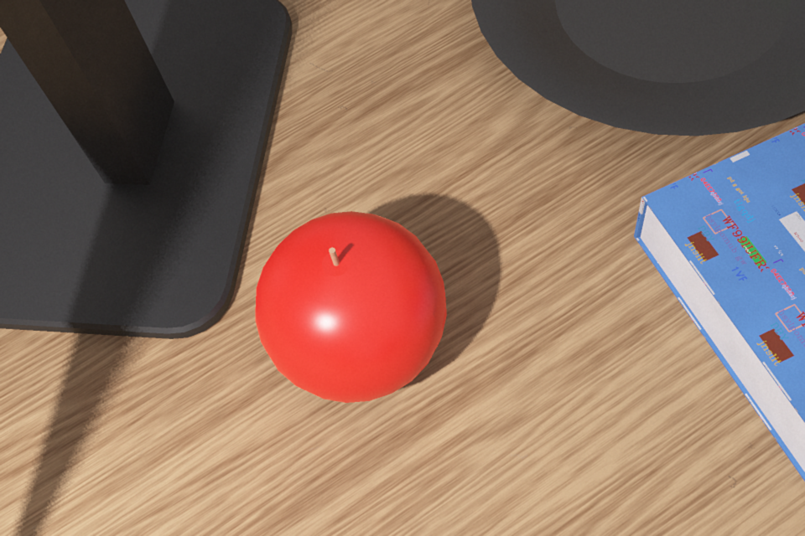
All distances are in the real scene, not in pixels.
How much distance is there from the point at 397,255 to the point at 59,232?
0.653ft

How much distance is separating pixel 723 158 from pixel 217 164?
257 millimetres

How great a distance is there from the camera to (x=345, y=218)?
39.8cm

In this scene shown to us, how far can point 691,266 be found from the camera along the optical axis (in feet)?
1.359

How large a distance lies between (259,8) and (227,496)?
0.281 m

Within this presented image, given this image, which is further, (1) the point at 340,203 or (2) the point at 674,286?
(1) the point at 340,203

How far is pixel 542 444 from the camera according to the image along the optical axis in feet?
1.353

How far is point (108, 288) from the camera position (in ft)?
1.521

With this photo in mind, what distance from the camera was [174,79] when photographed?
52.6 centimetres

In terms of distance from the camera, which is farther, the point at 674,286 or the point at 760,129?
the point at 760,129

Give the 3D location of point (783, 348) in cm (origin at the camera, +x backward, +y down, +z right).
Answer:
(-38.5, 3.3, 15.4)

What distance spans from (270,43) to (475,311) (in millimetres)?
201

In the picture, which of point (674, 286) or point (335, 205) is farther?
point (335, 205)

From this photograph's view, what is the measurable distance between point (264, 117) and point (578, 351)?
20.7cm

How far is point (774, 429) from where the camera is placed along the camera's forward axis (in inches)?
15.90

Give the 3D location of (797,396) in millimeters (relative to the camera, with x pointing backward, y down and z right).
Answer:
(-374, 51, 156)

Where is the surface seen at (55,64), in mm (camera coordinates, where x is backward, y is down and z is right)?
(-413, -89, -151)

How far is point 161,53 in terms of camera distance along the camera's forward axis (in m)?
0.537

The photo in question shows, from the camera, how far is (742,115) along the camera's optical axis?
0.464 meters

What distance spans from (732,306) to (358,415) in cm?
16.9

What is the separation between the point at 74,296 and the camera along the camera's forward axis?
0.464 meters
